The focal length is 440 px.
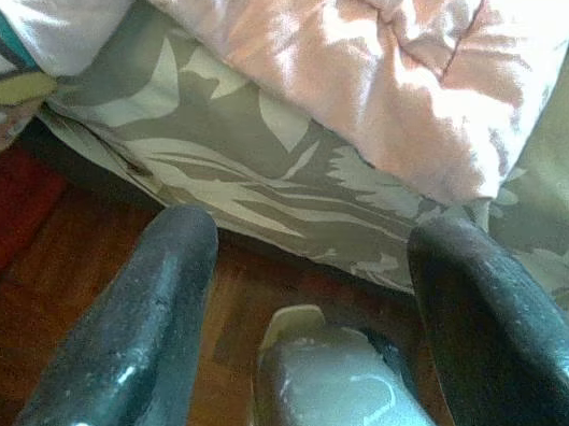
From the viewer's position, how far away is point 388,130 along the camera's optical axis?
18.1 cm

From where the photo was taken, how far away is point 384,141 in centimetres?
18.3

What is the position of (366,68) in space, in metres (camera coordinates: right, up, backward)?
(0.033, 0.058, -0.174)

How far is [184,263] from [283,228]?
25.2 centimetres

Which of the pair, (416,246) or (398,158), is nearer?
(416,246)

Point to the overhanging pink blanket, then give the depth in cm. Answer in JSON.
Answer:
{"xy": [387, 50], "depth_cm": 17.1}

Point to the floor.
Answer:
(259, 297)

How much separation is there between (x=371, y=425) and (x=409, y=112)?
11.9cm

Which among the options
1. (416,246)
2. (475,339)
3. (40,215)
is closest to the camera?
(475,339)

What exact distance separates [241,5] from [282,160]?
0.084 meters

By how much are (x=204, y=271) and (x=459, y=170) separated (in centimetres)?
12.7

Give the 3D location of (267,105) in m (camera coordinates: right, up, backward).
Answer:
(-0.008, 0.050, -0.204)

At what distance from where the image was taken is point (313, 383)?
17.8 centimetres

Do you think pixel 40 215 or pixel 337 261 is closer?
pixel 337 261

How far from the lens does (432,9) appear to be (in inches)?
6.50

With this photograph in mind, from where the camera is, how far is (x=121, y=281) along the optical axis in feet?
0.214

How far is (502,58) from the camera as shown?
0.543 ft

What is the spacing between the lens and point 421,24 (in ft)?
0.547

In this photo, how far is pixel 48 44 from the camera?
173mm
